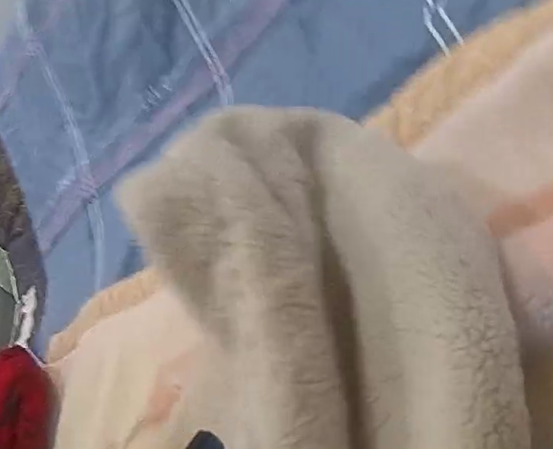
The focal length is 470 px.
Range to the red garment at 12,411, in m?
0.553
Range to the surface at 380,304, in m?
0.149
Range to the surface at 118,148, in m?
0.732
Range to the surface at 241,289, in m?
0.157
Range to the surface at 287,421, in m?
0.134
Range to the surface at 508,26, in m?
0.231
